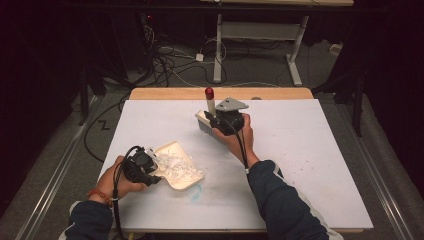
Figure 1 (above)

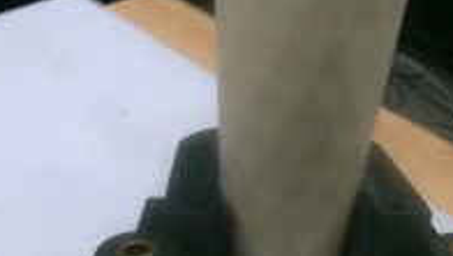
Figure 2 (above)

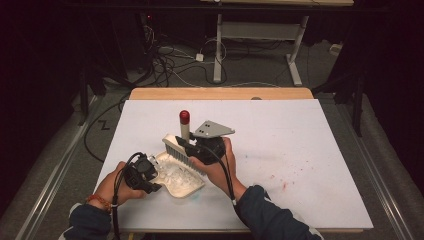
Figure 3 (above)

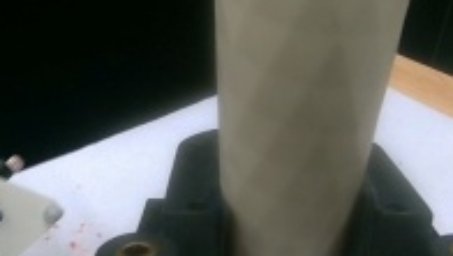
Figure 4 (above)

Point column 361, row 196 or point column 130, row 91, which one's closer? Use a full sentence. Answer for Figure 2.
From the camera's viewpoint, the closer of point column 130, row 91 and point column 361, row 196 is point column 361, row 196.

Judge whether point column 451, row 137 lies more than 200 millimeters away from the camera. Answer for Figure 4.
Yes

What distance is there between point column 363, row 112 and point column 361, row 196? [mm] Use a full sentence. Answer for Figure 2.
The direct distance between point column 363, row 112 and point column 361, row 196 works out to 19 millimeters.

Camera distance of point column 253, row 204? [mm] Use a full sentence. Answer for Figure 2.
The picture puts point column 253, row 204 at a depth of 78 millimeters.

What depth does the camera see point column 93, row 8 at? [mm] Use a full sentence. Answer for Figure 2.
From where the picture was taken, point column 93, row 8 is about 445 millimeters away.

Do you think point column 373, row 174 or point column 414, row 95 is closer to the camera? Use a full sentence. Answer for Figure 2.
The nearer to the camera, of point column 373, row 174 and point column 414, row 95, is point column 373, row 174.

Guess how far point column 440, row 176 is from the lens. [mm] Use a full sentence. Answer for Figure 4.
The range from the camera to point column 440, row 176 is 353 millimeters.

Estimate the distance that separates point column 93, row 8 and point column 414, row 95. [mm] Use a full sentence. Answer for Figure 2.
The estimated distance from point column 414, row 95 to point column 93, row 8 is 1532 millimeters.

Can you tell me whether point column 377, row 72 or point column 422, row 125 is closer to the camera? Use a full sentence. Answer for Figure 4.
Weighing point column 377, row 72 against point column 422, row 125 for camera distance, the nearer is point column 377, row 72.

